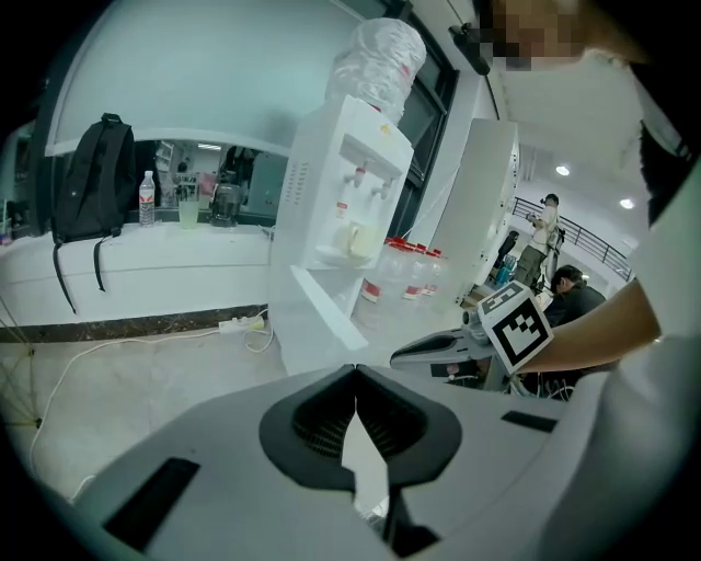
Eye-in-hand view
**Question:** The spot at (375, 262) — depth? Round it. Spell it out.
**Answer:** sixty centimetres

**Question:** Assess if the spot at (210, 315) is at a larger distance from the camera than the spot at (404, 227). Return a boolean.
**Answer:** false

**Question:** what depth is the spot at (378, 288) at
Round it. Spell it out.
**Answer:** eighty-seven centimetres

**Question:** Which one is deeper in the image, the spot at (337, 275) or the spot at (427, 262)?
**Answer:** the spot at (427, 262)

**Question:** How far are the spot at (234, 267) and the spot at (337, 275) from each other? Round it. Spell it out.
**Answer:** forty centimetres

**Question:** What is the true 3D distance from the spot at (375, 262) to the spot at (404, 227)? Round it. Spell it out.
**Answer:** one hundred twenty centimetres

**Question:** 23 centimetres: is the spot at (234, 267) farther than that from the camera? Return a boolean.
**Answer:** true

